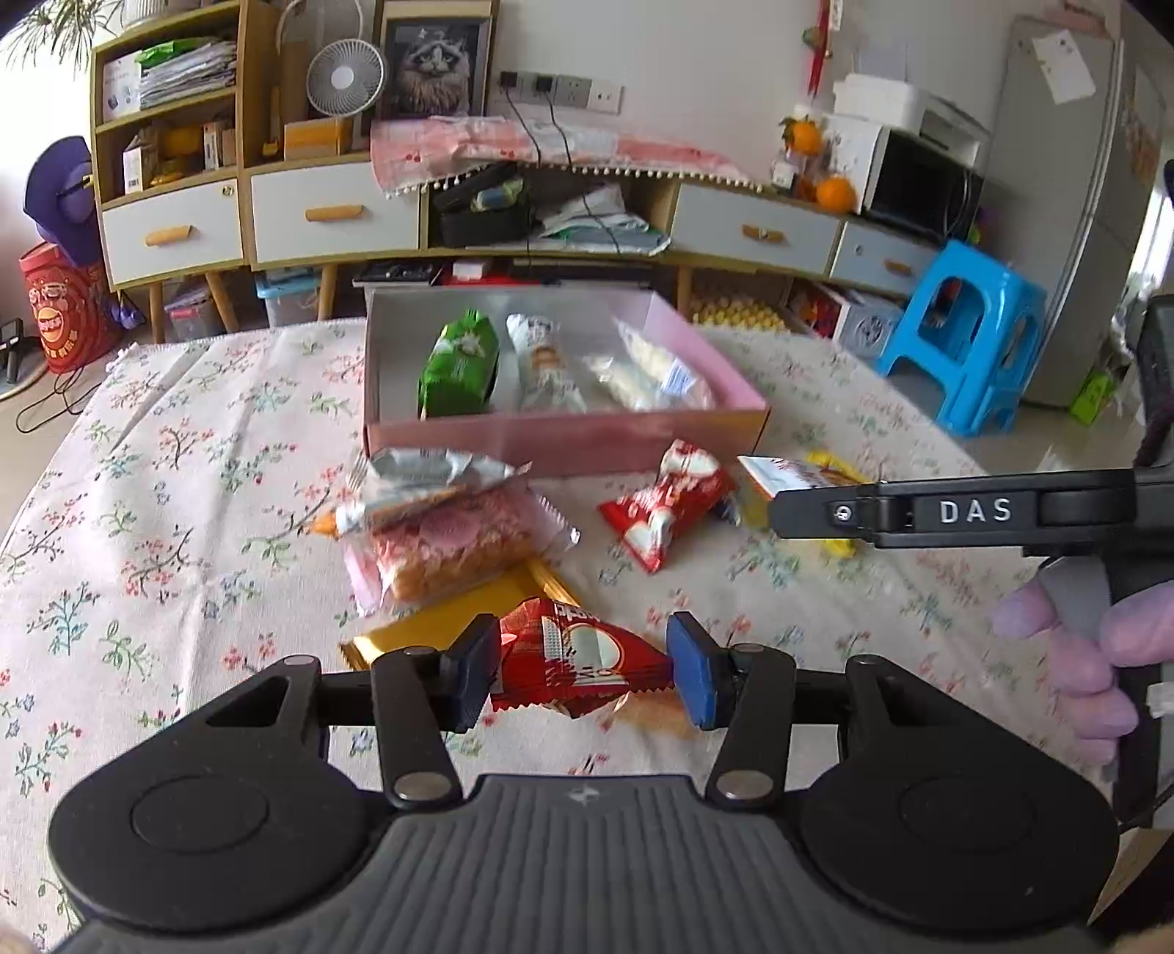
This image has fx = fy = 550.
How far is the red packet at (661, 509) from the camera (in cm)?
30.8
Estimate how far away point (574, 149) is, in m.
0.950
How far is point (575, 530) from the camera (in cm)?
26.4
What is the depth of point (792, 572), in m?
0.290
